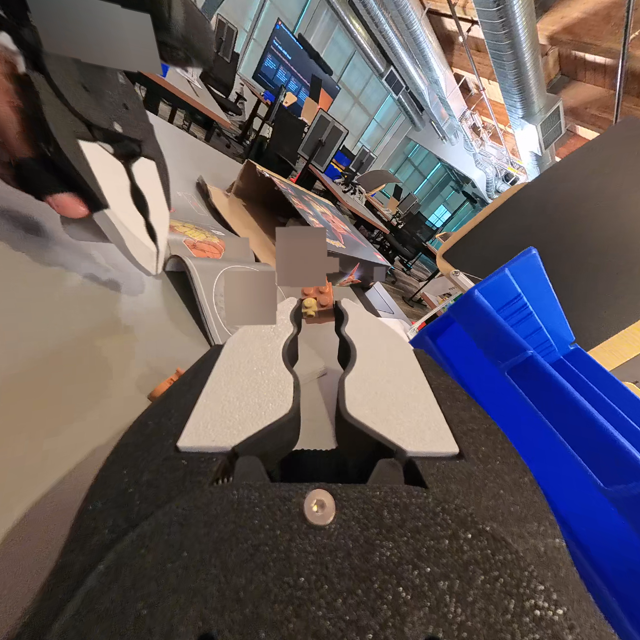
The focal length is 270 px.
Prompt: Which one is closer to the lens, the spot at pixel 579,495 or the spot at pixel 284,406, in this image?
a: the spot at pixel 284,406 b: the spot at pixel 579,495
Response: a: the spot at pixel 284,406

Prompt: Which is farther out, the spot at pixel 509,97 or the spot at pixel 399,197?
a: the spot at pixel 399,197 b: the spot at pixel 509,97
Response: a: the spot at pixel 399,197

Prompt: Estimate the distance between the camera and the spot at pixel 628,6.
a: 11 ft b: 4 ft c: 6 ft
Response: c: 6 ft

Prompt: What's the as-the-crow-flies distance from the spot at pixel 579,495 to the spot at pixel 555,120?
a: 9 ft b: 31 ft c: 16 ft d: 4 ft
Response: c: 16 ft

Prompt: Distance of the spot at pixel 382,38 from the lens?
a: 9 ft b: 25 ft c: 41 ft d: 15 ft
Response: d: 15 ft

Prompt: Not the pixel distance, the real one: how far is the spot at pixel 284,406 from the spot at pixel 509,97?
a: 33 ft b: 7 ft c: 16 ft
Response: c: 16 ft

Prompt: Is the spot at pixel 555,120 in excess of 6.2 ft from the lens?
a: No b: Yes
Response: b: Yes

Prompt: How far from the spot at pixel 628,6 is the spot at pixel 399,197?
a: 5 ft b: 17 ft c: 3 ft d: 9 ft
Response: d: 9 ft

